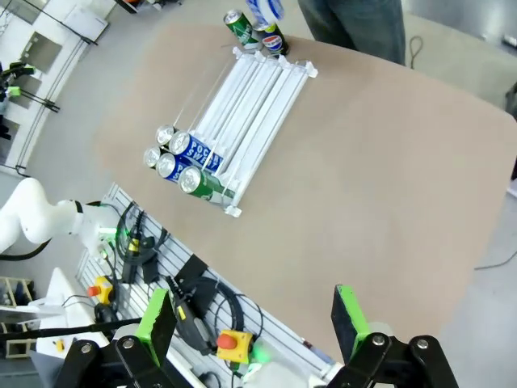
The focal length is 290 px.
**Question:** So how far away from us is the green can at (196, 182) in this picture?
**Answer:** approximately 52.4 cm

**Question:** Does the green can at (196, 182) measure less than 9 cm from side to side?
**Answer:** yep

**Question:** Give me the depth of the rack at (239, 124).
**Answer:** approximately 67.6 cm

